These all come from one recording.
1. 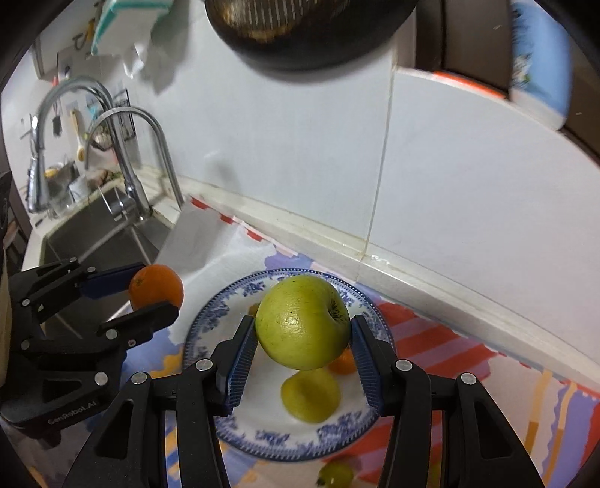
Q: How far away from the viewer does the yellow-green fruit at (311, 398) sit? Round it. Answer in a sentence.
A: I'd say 0.15 m.
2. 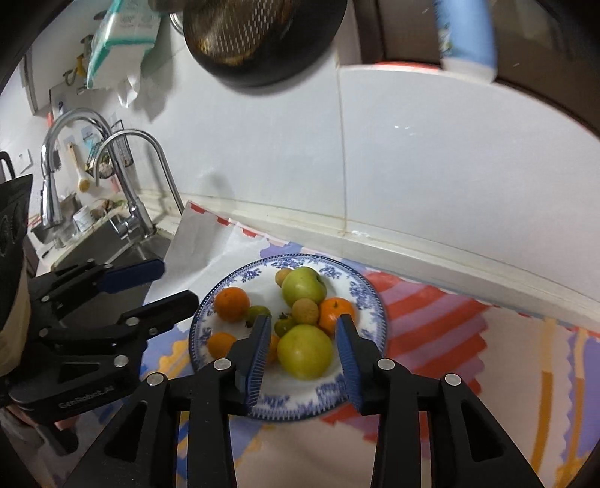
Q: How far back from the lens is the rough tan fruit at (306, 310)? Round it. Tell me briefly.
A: Approximately 0.21 m.
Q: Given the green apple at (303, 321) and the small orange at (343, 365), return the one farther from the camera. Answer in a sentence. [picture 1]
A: The small orange, it's more distant.
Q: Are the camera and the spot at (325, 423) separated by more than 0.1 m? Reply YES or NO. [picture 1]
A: YES
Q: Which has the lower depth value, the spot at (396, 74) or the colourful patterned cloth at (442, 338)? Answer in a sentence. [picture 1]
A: The spot at (396, 74) is nearer.
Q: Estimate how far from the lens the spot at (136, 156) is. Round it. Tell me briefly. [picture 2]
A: Around 0.50 m.
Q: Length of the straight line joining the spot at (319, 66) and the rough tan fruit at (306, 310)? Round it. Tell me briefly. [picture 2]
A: Around 0.25 m.
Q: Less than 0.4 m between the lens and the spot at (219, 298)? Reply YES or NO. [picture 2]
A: YES
